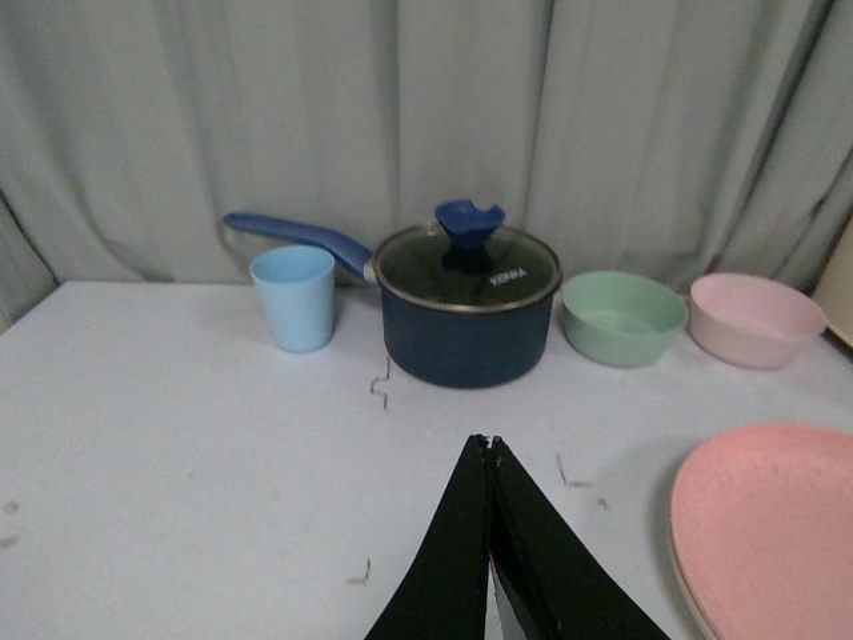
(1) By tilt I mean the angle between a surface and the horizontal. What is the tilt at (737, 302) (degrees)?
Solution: 56
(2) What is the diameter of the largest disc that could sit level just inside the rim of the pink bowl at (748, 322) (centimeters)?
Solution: 11.2
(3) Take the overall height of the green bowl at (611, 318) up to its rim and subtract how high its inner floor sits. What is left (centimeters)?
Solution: 4.0
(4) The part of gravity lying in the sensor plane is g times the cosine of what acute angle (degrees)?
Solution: 33
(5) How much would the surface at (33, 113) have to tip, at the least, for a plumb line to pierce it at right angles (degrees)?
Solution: 84
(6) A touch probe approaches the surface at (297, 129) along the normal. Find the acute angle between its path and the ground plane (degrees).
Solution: 5
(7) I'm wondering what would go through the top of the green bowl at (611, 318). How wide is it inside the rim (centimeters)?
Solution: 11.0
